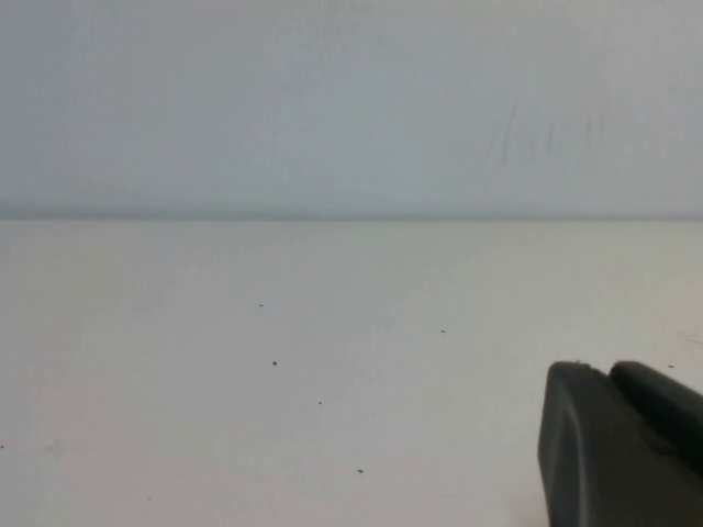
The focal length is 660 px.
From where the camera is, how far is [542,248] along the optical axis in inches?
26.64

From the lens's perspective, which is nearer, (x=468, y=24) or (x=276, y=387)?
(x=276, y=387)

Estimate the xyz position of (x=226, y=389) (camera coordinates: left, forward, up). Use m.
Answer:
(0.080, 0.444, -0.078)

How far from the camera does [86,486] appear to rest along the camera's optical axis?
14.12 inches

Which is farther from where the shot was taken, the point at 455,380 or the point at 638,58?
the point at 638,58

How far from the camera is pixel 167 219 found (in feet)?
2.399

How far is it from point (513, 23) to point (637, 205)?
0.837 feet

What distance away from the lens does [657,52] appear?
2.174 ft

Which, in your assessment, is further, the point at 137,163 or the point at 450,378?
the point at 137,163

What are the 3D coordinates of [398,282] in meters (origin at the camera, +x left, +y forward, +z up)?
(-0.046, 0.600, -0.009)

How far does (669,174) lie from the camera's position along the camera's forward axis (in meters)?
0.730

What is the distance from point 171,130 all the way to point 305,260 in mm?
199

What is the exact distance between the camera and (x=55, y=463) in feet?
1.235

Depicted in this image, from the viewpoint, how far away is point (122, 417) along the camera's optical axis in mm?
415

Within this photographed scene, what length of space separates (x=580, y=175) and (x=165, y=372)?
1.619ft

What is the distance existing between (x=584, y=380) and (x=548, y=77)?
627 millimetres

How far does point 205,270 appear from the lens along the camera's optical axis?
622 mm

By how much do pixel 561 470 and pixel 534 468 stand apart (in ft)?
0.954

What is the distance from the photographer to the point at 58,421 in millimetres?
413

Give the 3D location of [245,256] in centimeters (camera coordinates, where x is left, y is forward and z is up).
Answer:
(10.1, 65.4, 1.6)

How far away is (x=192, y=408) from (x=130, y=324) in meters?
0.134
